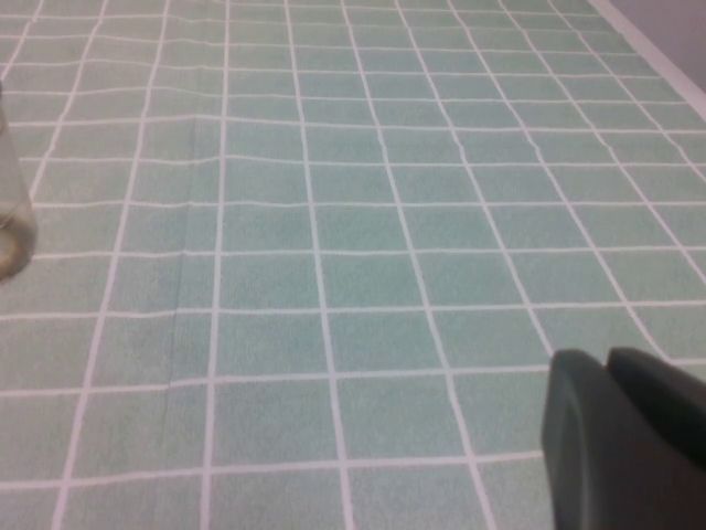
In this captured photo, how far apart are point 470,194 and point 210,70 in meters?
0.215

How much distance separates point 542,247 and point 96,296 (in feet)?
0.739

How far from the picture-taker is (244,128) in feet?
1.388

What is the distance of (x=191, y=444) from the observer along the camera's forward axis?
0.833ft

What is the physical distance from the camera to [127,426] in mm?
258

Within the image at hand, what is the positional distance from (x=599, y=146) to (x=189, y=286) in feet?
0.931

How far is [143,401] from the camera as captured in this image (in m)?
0.267

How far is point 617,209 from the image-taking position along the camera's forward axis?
0.389 meters

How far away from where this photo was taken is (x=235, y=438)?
0.257m

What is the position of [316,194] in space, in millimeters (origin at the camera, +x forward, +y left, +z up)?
(378, 20, 48)

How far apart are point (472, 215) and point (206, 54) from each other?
247 mm

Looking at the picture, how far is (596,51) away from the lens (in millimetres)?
552

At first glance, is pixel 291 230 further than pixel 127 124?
No

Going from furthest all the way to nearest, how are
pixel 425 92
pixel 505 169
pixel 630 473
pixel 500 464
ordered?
pixel 425 92 > pixel 505 169 > pixel 500 464 > pixel 630 473

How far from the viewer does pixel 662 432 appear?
0.088 m

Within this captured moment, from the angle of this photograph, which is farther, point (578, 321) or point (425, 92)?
point (425, 92)

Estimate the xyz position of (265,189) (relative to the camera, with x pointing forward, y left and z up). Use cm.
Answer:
(37.8, 4.8, 5.1)

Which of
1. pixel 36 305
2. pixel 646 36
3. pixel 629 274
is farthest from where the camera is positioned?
pixel 646 36

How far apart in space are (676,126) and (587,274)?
19.0 cm

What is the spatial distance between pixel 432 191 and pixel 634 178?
12.9 cm

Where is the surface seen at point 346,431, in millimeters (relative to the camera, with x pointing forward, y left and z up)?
(264, 2, -60)

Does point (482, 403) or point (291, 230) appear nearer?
point (482, 403)

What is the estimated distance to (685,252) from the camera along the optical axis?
1.194 ft
